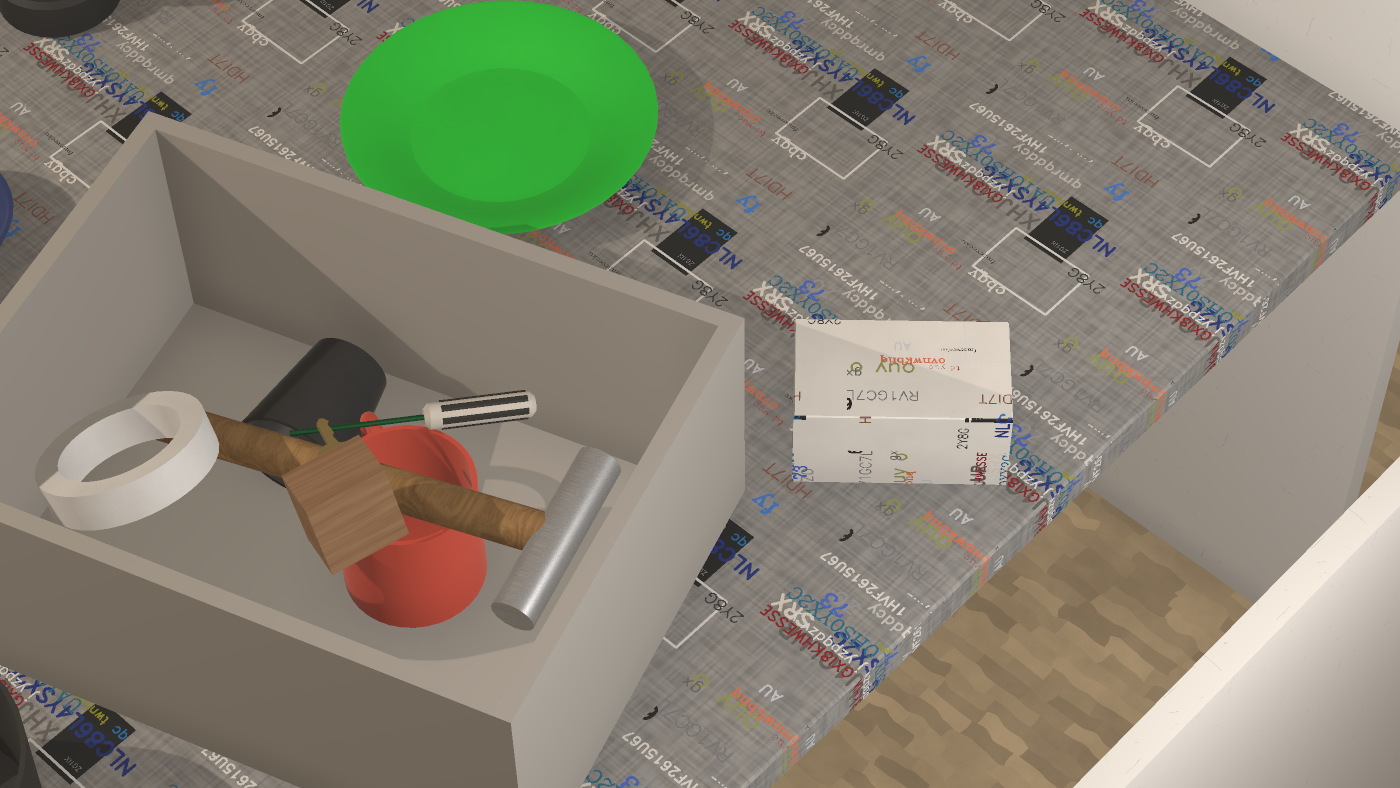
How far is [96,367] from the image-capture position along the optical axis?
1926 millimetres

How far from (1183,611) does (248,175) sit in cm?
102.8

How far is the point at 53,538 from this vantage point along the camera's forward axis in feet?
5.602

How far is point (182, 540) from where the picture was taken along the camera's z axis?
191.0 cm

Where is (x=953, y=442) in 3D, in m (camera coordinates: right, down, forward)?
(0.155, 0.030, 1.897)

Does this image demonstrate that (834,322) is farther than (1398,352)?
No

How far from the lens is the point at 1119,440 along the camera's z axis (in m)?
1.962

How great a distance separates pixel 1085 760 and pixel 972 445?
0.677 metres

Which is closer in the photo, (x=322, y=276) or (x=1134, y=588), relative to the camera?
(x=322, y=276)

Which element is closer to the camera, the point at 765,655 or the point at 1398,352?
the point at 765,655

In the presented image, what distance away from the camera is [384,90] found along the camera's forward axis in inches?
83.59

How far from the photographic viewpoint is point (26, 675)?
1.854 metres

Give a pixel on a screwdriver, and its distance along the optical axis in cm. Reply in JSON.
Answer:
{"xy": [458, 412], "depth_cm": 184.3}

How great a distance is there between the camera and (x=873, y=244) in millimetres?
2053

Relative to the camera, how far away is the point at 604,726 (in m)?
1.808

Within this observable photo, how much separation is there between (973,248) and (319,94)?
46.5 cm

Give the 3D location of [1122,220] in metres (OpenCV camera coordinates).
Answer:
(0.281, -0.115, 2.063)

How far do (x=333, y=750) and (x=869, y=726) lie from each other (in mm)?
855

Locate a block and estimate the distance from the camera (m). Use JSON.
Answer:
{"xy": [345, 504], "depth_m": 1.728}
